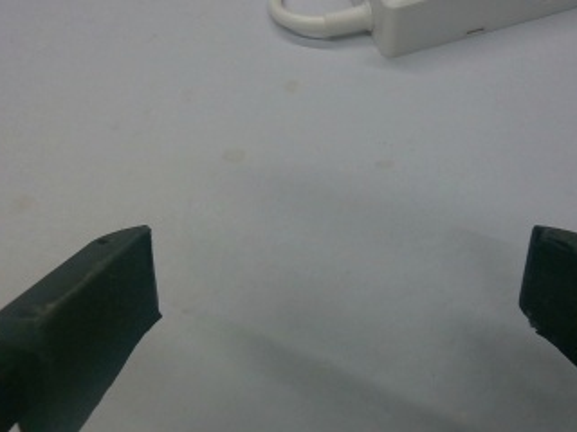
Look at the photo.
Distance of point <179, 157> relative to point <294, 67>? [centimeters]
6.6 centimeters

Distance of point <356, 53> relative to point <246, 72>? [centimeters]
5.1 centimeters

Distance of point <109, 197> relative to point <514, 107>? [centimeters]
16.0 centimeters

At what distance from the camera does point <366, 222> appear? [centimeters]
13.0 centimeters

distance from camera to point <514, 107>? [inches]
5.7 inches

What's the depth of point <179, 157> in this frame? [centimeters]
16.0 centimeters

